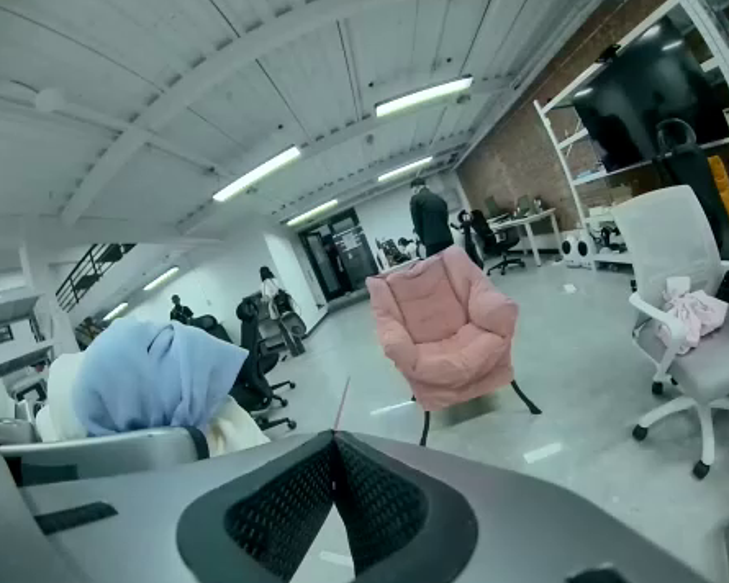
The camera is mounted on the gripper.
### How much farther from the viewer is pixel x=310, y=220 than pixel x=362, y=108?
2.50 m.

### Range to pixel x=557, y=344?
1.52 m.

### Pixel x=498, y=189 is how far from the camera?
4.85 m.

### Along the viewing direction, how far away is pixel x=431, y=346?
1.29 m.

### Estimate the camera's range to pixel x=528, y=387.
1.26 m.

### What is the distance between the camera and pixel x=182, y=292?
4.75 m.

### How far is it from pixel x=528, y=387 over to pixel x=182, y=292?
6.18 m.

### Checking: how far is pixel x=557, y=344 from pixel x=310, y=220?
5.07 m.

